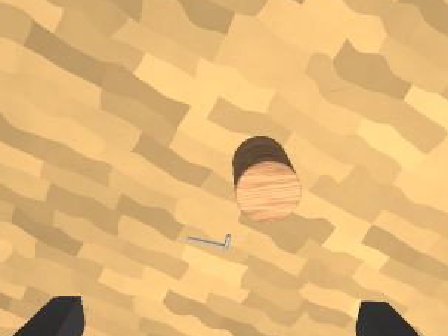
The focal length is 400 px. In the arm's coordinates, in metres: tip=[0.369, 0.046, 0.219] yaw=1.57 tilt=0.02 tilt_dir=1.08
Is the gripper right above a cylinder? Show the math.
Cylinder: at (265, 181)
Going straight down, the gripper lands at: (220, 104)
Gap right in the image ≈ 0.035 m
Gap up in the image ≈ -0.043 m
Image right, in the arm's axes = (cos(yaw), sin(yaw)) = (cos(1.57), sin(1.57)) = (0.001, 1.000)
Image up, in the arm's axes = (-sin(yaw), cos(yaw)) = (-1.000, 0.001)
Move = gap right × image right + gap up × image up = 0.035 × (0.001, 1.000) + (-0.043) × (-1.000, 0.001) = (0.043, 0.035) m
Target = tip + move = (0.369, 0.046) + (0.043, 0.035) = (0.412, 0.081) m
Distance to move = √(0.043² + 0.035²) = 0.055 m
Lined up (within 0.02 m)? 0.055 ≥ 0.02, so no
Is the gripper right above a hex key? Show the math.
Hex key: at (211, 243)
Going straight down, the gripper lands at: (220, 104)
Gap right in the image ≈ -0.006 m
Gap up in the image ≈ -0.138 m
Image right, in the arm's axes = (cos(yaw), sin(yaw)) = (cos(1.57), sin(1.57)) = (0.001, 1.000)
Image up, in the arm's axes = (-sin(yaw), cos(yaw)) = (-1.000, 0.001)
Move = gap right × image right + gap up × image up = -0.006 × (0.001, 1.000) + (-0.138) × (-1.000, 0.001) = (0.138, -0.006) m
Target = tip + move = (0.369, 0.046) + (0.138, -0.006) = (0.507, 0.040) m
Distance to move = √(0.138² + (-0.006)²) = 0.138 m
Lined up (within 0.02 m)? 0.138 ≥ 0.02, so no
